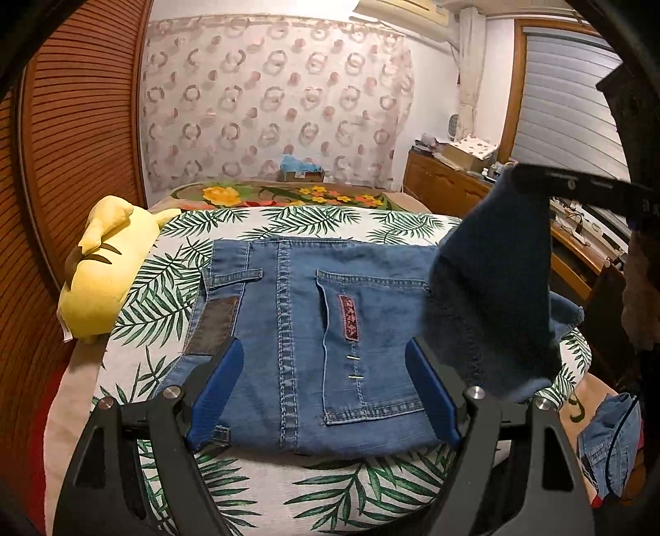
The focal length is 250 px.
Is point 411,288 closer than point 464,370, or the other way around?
point 464,370

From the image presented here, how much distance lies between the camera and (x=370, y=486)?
0.125 metres

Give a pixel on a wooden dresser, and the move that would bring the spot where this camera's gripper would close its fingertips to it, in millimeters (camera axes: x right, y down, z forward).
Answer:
[454,186], offset (961, -702, 1480)

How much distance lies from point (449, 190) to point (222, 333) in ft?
6.332

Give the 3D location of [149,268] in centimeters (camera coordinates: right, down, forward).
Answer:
(-22.3, -1.1, 27.1)

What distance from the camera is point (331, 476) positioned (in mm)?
130

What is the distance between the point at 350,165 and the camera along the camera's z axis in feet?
6.642

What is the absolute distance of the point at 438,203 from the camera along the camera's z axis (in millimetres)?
1798

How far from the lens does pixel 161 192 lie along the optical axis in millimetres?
1730

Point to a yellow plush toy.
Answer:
(103, 268)

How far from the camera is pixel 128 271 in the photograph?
1.336 ft

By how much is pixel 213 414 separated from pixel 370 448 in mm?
110

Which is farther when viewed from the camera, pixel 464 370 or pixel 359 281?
pixel 359 281

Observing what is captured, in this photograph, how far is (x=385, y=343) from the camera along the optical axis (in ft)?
0.681

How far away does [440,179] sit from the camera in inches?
68.70

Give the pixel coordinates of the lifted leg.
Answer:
[495,289]

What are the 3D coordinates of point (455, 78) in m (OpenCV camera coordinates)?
(1.268, -1.901, 1.635)

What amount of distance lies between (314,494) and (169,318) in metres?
0.204

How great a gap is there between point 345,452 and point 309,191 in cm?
131.2

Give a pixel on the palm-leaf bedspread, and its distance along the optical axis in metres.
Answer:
[289,223], 0.403 metres

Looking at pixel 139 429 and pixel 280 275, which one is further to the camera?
pixel 280 275
